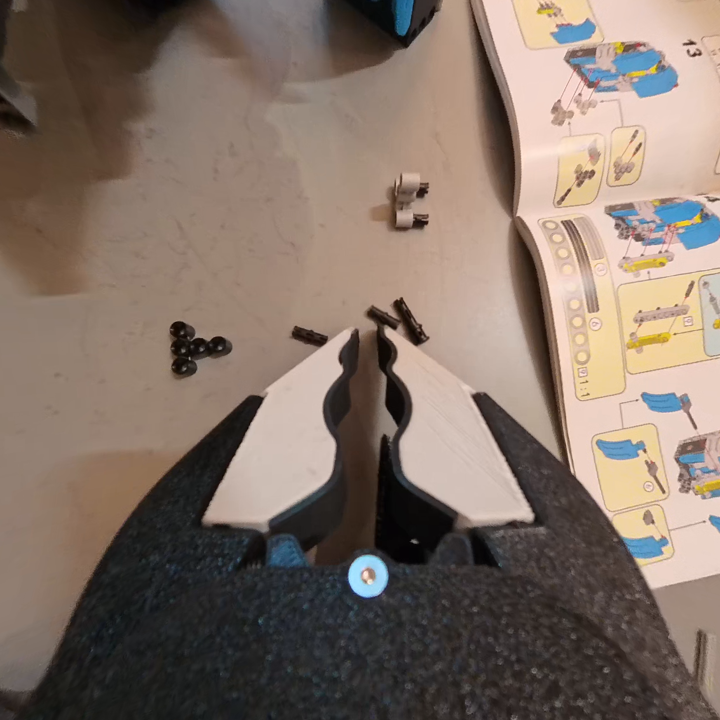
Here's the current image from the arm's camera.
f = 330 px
[INFO] the point at [491, 368] camera depth: 158 mm
[INFO] camera range to the point at [288, 449]: 78 mm
[INFO] the open instruction booklet near [645, 294] z-depth: 150 mm
